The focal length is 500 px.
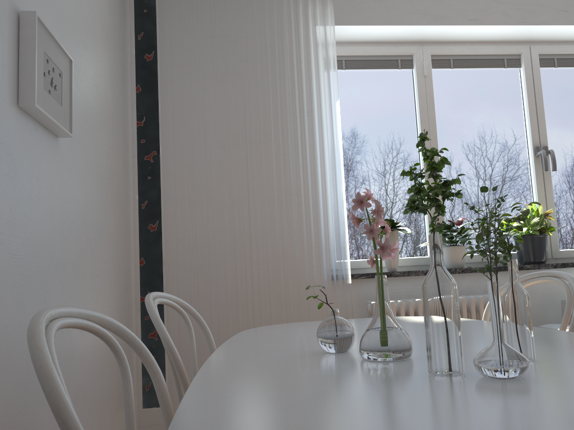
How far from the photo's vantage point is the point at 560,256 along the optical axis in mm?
3241

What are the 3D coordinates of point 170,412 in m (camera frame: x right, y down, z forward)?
(-0.22, 0.36, 0.93)

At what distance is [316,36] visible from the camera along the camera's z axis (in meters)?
2.94

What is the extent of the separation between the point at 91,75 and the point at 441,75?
228 cm

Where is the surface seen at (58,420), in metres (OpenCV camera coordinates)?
(-0.27, 0.23, 0.58)

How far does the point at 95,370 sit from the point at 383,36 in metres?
2.58

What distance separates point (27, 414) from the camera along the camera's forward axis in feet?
4.35

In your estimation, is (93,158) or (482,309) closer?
(93,158)

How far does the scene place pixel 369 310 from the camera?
2.69 meters

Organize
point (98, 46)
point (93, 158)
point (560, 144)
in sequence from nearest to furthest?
point (93, 158), point (98, 46), point (560, 144)

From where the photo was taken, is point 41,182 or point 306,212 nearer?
point 41,182

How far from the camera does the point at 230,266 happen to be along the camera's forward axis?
8.98ft

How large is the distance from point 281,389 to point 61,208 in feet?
3.89

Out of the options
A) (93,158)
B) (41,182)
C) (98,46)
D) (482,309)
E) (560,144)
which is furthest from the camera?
(560,144)

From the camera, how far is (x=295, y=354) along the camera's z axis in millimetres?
1114

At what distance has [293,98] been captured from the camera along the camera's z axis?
286 cm

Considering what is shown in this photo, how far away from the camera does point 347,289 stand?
2.79 metres

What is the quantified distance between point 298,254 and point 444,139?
132 centimetres

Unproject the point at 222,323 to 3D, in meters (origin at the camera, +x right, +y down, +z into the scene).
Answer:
(-0.35, 0.55, 2.70)

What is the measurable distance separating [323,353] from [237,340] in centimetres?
38

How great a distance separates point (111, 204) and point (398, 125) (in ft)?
6.27

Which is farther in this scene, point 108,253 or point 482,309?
point 482,309

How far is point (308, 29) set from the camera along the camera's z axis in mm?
2939
